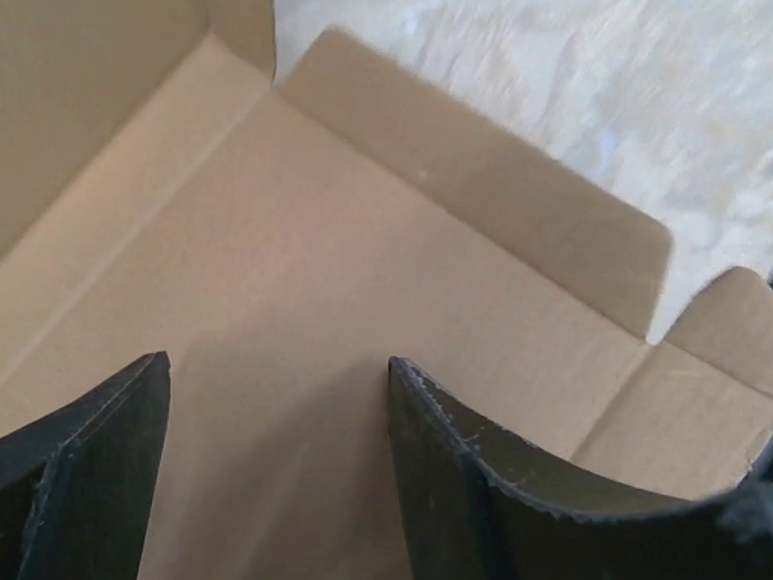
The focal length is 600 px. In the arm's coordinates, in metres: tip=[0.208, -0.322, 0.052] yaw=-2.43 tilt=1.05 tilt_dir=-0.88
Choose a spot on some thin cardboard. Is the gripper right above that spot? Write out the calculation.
Thin cardboard: at (297, 232)
Going straight down, the gripper lands at: (276, 373)
Error right in the image ≈ 0.006 m
Error up in the image ≈ 0.039 m
Image right, in the arm's axes = (cos(yaw), sin(yaw)) = (cos(-2.43), sin(-2.43)) = (-0.757, -0.653)
Image up, in the arm's axes = (-sin(yaw), cos(yaw)) = (0.653, -0.757)
Move = error right × image right + error up × image up = 0.006 × (-0.757, -0.653) + 0.039 × (0.653, -0.757) = (0.021, -0.033) m
New position = tip + move = (0.208, -0.322) + (0.021, -0.033) = (0.229, -0.355) m
Distance to move = √(0.021² + (-0.033)²) = 0.039 m
Lined up (within 0.02 m)? 0.039 ≥ 0.02, so no
